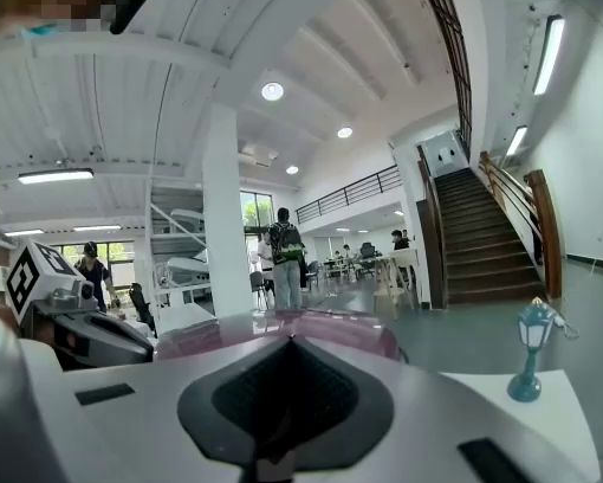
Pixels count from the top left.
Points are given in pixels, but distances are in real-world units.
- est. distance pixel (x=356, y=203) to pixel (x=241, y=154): 4.836 m
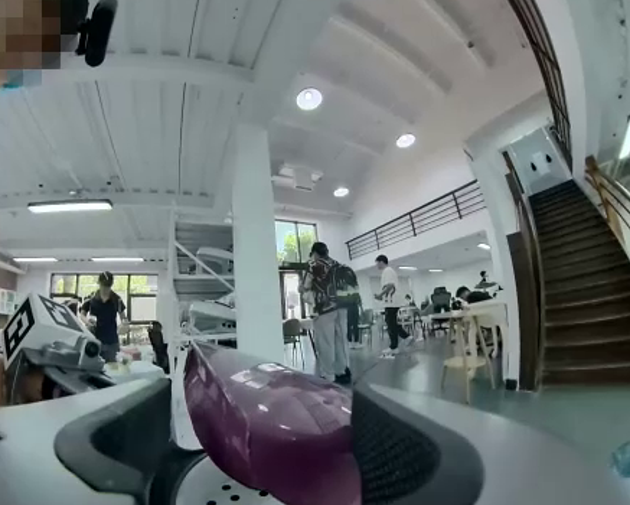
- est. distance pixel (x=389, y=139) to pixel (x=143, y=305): 9.534 m
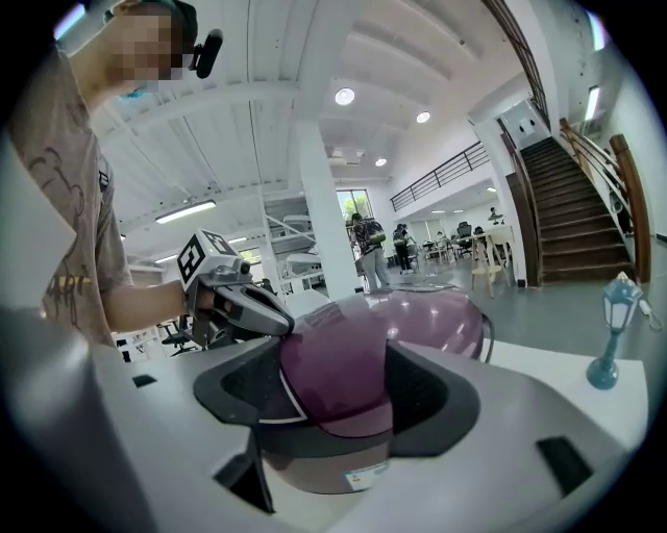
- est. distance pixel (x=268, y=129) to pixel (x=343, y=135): 5.054 m
